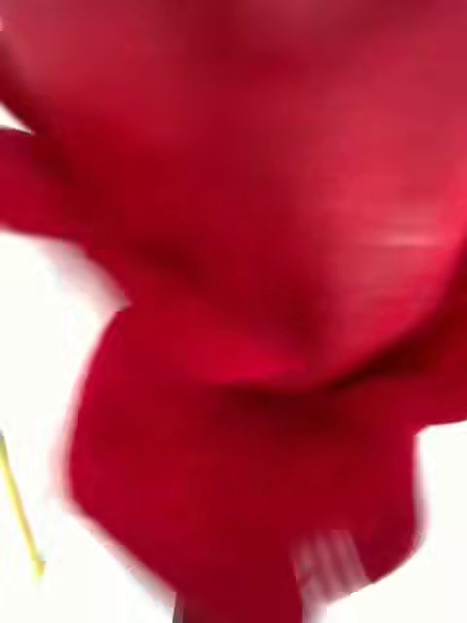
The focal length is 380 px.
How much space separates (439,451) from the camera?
0.342ft

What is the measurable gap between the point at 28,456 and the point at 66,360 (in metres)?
0.028

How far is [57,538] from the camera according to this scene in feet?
0.333

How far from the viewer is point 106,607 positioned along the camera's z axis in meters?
0.107

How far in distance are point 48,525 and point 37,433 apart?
1.05 inches

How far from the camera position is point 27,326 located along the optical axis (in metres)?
0.090

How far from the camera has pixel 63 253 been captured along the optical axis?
0.285 feet

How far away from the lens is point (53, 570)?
103 millimetres

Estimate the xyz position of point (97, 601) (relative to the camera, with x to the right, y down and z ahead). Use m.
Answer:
(-0.037, 0.081, 0.107)

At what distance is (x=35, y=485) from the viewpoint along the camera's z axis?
98mm

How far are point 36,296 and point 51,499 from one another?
5.4 cm

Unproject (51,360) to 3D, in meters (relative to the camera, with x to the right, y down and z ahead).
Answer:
(-0.043, 0.012, 0.092)

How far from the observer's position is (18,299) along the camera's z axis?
88 millimetres

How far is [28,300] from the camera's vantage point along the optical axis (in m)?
0.088

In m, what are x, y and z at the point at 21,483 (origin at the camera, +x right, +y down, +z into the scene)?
(-0.053, 0.044, 0.097)
